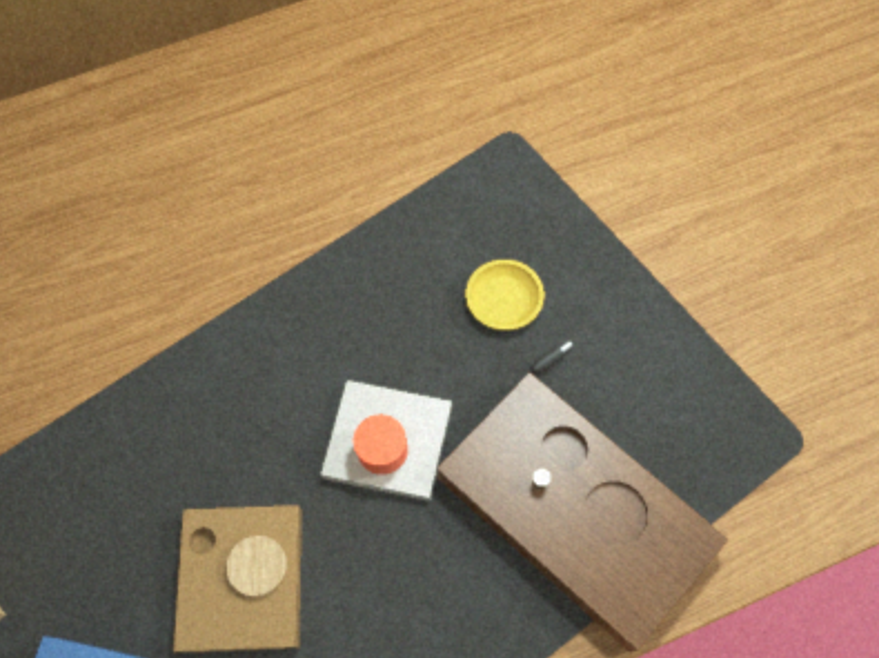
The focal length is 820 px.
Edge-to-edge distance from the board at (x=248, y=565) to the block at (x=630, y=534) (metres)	0.10
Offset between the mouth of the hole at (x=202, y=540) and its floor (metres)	0.01
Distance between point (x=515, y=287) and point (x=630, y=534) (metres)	0.22
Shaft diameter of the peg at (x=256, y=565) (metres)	0.04
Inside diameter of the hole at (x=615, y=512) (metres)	0.05
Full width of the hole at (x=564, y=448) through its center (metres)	0.03
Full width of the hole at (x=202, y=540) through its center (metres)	0.02
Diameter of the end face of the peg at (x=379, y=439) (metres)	0.04
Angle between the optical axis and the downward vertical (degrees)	25
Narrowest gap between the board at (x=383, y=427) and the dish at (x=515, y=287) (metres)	0.07
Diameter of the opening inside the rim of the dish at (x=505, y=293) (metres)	0.05
